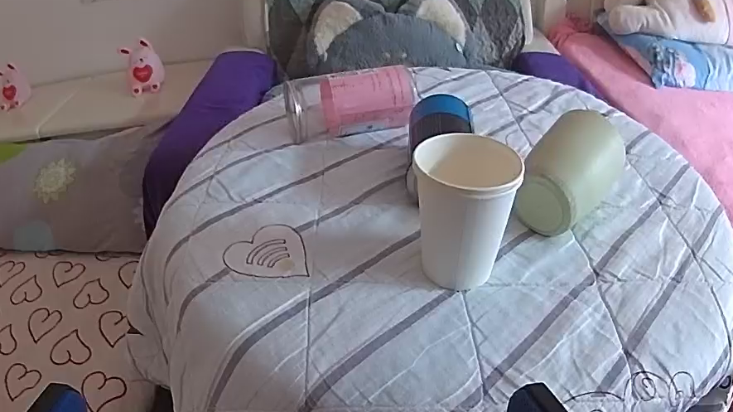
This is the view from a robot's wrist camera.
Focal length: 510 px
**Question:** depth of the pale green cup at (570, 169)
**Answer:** 0.351m or so.

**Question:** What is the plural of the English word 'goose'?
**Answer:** Geese

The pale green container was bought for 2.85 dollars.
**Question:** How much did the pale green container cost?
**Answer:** 2.85 dollars

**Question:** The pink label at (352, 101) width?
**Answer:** 0.062m or so.

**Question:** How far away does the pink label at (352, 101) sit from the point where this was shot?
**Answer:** The camera is 0.502m from the pink label at (352, 101).

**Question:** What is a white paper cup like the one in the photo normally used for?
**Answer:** It is used for holding a drink.

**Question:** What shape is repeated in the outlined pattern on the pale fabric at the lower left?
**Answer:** Hearts

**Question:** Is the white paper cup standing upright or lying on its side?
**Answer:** Standing upright

